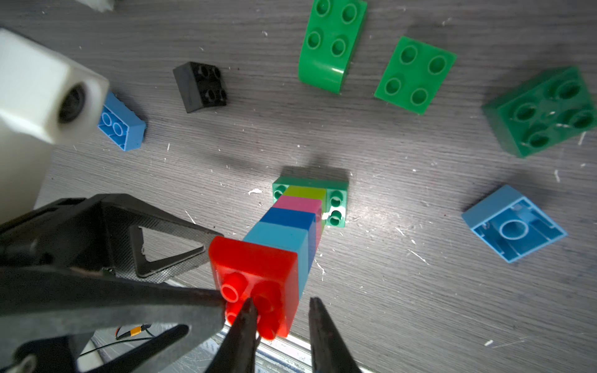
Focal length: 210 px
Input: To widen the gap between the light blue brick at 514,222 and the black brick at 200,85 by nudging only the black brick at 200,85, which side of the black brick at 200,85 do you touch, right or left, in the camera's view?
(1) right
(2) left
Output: (1) right
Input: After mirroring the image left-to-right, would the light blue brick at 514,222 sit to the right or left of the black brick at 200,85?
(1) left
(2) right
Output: (1) left
